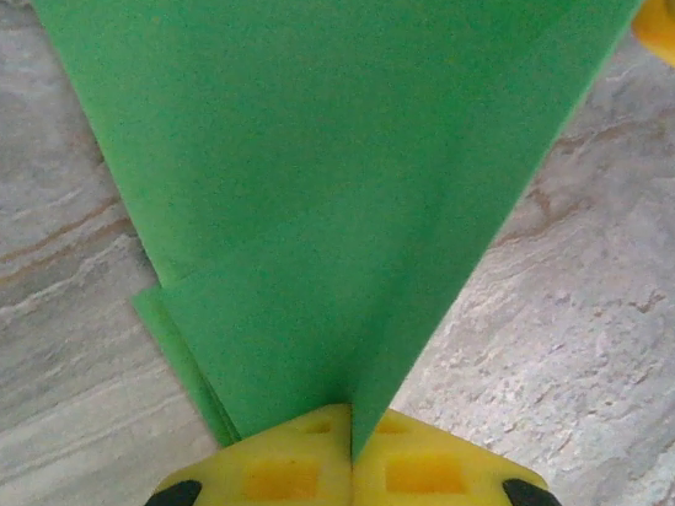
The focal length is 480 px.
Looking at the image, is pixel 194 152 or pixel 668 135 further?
pixel 668 135

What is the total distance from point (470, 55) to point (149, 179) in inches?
2.71

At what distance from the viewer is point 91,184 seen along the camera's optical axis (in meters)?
0.073

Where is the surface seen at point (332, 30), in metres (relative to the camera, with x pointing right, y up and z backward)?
(-0.001, 0.040, -0.087)

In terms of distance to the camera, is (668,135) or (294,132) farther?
(668,135)

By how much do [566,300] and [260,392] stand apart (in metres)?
0.082

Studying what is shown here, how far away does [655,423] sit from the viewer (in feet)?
0.472

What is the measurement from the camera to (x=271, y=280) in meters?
0.087

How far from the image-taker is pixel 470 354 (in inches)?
4.30

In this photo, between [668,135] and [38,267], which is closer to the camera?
[38,267]

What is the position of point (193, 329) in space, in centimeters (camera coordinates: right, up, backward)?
(-2.4, -1.3, -8.2)

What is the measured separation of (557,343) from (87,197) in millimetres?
111

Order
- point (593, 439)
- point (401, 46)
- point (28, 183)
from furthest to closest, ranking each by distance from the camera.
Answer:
point (593, 439), point (401, 46), point (28, 183)

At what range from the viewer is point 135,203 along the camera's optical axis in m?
0.076

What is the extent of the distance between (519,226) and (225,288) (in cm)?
7.0

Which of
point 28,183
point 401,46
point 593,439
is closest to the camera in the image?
point 28,183

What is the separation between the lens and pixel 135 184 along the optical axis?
0.076 m

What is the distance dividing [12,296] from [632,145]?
147 mm

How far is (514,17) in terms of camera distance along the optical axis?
100 mm

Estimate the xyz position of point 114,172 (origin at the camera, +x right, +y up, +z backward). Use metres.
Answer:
(-0.034, 0.012, -0.075)

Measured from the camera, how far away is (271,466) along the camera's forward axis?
2.83 inches

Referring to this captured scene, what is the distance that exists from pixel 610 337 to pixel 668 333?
2.8 centimetres

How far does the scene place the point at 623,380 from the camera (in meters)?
0.135
